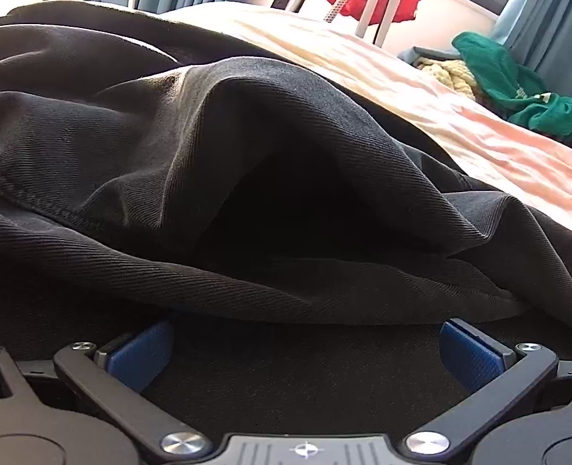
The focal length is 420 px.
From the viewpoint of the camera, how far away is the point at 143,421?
6.8 cm

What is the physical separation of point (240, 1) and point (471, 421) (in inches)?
75.44

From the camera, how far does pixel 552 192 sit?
49.7 cm

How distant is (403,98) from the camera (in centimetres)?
53.4

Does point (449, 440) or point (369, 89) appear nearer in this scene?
point (449, 440)

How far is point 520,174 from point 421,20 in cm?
143.0

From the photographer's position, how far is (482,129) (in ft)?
1.869

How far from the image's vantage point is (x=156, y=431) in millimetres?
66

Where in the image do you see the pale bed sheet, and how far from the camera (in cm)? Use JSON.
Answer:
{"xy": [498, 123], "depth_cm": 60.3}

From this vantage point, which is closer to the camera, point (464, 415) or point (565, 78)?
point (464, 415)

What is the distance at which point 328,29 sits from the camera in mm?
610

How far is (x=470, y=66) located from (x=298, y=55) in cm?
121.4

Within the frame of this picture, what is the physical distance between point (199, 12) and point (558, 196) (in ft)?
1.910

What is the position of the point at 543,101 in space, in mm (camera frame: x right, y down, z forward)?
(945, -483, 1276)

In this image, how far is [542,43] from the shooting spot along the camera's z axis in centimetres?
140.9

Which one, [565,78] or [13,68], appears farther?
[565,78]

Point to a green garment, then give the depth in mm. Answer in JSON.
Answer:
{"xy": [521, 89], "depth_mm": 1403}

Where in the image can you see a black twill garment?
(79, 145)

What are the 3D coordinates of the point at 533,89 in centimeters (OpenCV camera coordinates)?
(101.8, -59.0, 143.4)

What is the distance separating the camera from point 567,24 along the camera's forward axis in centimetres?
132.1
